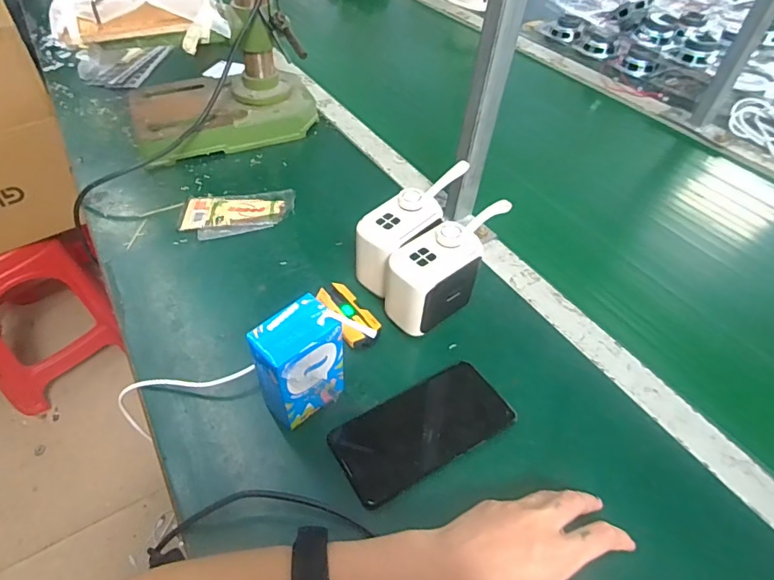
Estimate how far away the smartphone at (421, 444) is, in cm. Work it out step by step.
Edge pixels: (345, 475), (493, 389)
Real span parallel to the image plane ≈ 14.9 cm
Span in the image = √((493 - 345)² + (475 - 389)²) = 171 px
Focal length ≈ 480 px
Distance = focal length × real span / span in the image = 480 × 14.9 / 171 = 41.8 cm
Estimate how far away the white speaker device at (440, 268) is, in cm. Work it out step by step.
Edge pixels: (384, 298), (512, 208)
Real span parallel to the image plane ≈ 15.7 cm
Span in the image = √((512 - 384)² + (298 - 208)²) = 156 px
Distance = focal length × real span / span in the image = 480 × 15.7 / 156 = 48.3 cm
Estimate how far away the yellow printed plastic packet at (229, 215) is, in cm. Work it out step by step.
Edge pixels: (180, 221), (290, 211)
Real span parallel to the image plane ≈ 14.4 cm
Span in the image = √((290 - 180)² + (221 - 211)²) = 110 px
Distance = focal length × real span / span in the image = 480 × 14.4 / 110 = 62.8 cm
